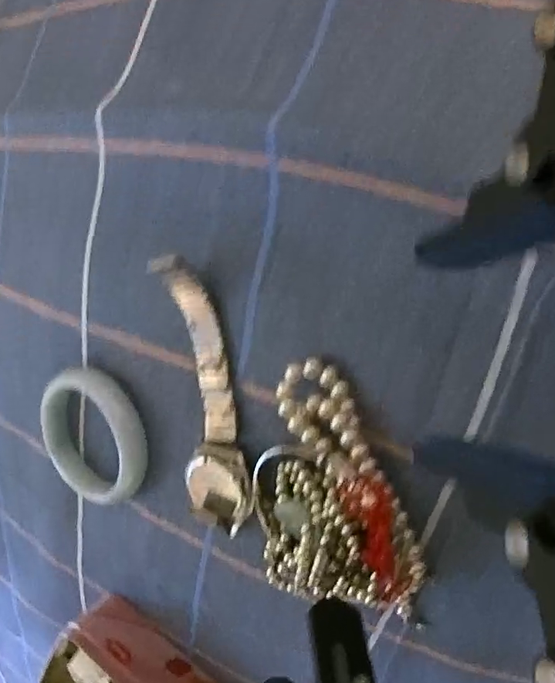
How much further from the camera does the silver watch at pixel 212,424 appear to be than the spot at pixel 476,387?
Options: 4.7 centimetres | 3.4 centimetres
4.7 centimetres
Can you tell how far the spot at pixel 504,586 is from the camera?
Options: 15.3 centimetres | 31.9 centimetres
15.3 centimetres
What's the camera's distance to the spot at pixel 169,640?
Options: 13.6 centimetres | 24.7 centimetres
24.7 centimetres
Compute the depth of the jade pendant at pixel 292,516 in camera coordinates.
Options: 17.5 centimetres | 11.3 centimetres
17.5 centimetres
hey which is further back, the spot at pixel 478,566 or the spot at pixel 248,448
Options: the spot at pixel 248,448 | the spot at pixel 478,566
the spot at pixel 248,448
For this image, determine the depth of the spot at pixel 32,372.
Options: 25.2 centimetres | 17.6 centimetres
25.2 centimetres
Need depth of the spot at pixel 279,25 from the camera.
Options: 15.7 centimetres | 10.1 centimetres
15.7 centimetres
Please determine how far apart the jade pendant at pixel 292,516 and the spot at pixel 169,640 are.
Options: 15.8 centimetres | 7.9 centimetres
15.8 centimetres
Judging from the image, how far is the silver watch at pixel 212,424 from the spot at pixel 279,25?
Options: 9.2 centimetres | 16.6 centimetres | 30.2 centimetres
16.6 centimetres
